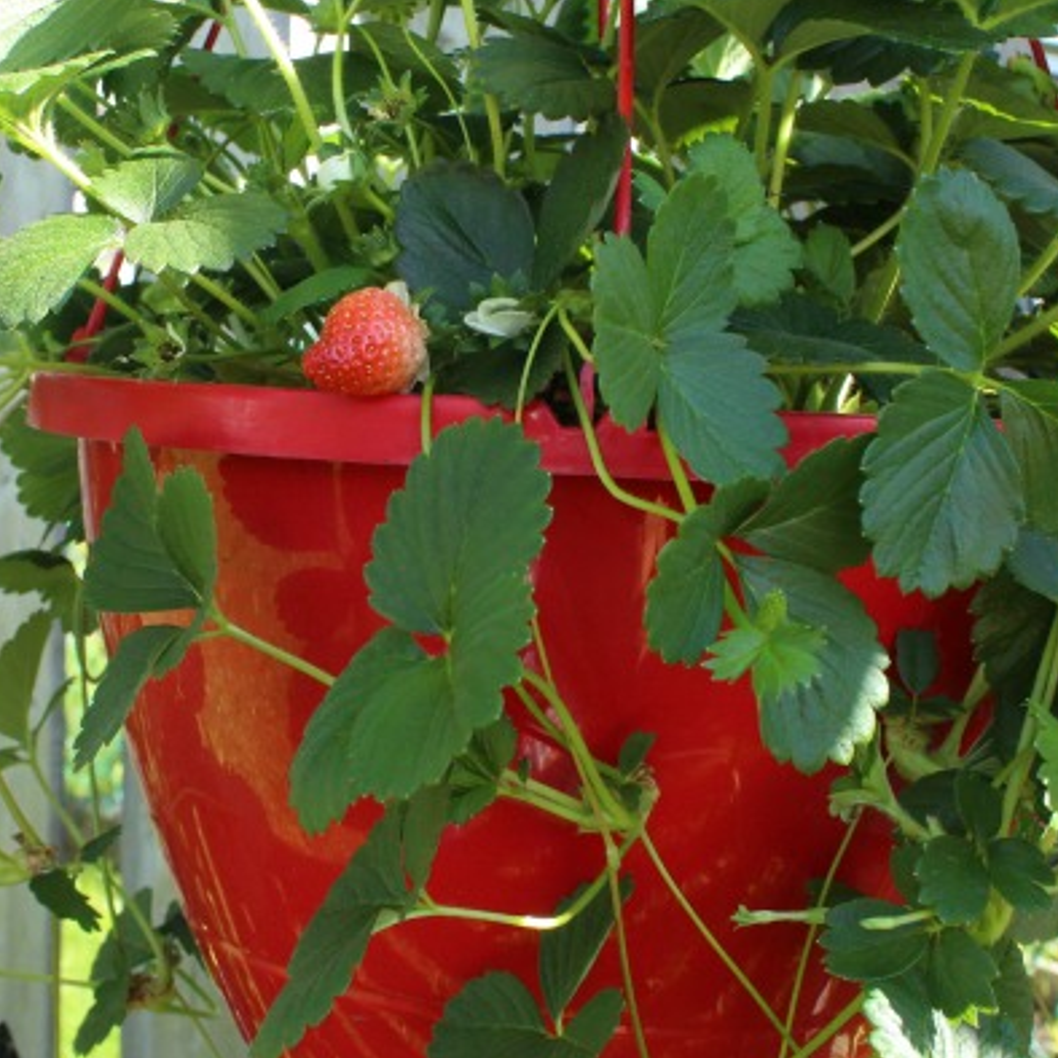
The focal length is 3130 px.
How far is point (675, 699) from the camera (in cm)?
78.3
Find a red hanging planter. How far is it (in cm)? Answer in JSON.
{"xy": [506, 852], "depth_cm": 80.0}
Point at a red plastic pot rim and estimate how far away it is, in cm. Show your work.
Location: (342, 420)
Edges: (28, 412), (866, 428)
Size in pixels = sqrt((866 - 28)**2 + (428 - 412)**2) = 838 px
Real size ~ 20.8 cm
Distance = focal length * real size / size in pixels = 3130 * 20.8 / 838 = 77.7 cm
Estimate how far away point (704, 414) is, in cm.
74.1
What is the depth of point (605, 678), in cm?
78.3
